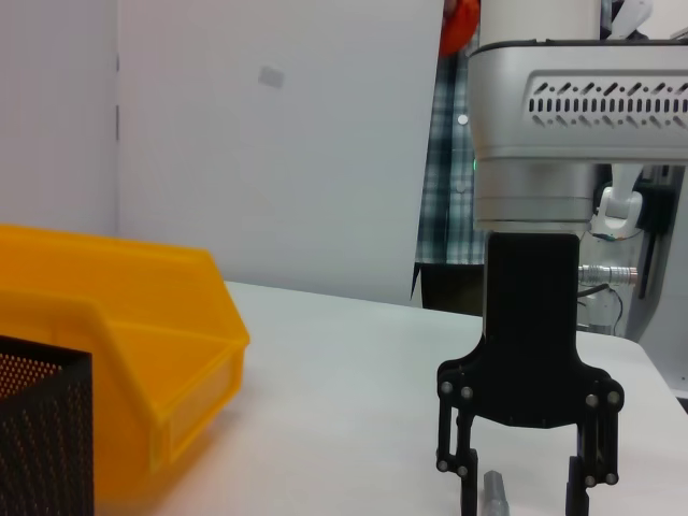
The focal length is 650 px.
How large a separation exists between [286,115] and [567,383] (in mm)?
580

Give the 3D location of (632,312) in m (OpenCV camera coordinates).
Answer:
(0.918, 0.161, 2.050)

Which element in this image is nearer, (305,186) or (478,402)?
(478,402)

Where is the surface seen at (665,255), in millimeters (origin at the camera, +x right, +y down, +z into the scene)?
(960, -15, 1928)

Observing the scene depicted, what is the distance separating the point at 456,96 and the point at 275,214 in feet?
1.36

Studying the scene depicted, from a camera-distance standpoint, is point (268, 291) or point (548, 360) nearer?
point (548, 360)

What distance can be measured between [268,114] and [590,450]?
1.974ft

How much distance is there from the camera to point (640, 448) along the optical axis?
478 millimetres

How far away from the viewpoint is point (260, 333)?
64.6 cm

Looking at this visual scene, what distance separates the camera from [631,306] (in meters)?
2.05

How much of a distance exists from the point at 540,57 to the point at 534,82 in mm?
10

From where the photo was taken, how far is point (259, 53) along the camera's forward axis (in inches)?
31.10

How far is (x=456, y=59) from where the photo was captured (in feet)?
3.46

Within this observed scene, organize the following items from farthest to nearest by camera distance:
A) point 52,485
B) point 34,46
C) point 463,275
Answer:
point 463,275 > point 34,46 > point 52,485

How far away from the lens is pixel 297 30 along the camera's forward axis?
0.78 metres

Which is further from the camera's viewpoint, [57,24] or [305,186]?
[305,186]

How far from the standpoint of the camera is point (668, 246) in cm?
192.3

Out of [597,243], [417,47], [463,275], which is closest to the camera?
[417,47]

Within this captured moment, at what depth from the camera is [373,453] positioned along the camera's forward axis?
0.44 m

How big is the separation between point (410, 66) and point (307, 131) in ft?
0.47

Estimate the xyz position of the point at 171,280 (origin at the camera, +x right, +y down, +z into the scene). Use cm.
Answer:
(-11.2, 1.3, 44.6)

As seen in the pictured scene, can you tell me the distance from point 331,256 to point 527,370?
55.2 centimetres

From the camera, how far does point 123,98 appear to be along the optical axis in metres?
0.81
